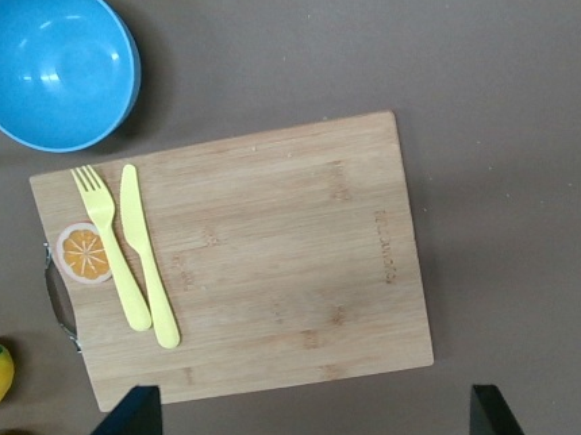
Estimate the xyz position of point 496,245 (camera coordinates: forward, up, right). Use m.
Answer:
(0.457, -0.025, 0.186)

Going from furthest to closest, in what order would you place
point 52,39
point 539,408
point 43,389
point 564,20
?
1. point 43,389
2. point 539,408
3. point 52,39
4. point 564,20

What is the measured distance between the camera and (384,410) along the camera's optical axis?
51.0 cm

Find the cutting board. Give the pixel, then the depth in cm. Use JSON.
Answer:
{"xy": [251, 256], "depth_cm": 47.7}

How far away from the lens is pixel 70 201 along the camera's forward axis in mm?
489

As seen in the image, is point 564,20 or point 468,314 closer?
point 564,20

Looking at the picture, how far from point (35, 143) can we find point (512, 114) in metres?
0.396

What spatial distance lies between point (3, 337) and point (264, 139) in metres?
0.330

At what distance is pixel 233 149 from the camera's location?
1.499 feet

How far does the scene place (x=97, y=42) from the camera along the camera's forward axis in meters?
0.450

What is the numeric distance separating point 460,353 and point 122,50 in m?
0.402

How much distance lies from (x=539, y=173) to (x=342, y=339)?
0.762ft

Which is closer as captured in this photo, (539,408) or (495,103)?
(495,103)

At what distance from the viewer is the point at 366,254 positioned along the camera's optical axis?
46.1cm

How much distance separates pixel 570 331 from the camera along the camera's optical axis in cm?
46.5

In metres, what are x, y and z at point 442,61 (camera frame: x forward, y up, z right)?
(0.428, 0.133, 0.129)

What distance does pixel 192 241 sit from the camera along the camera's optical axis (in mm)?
481

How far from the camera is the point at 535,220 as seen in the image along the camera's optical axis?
1.466 ft
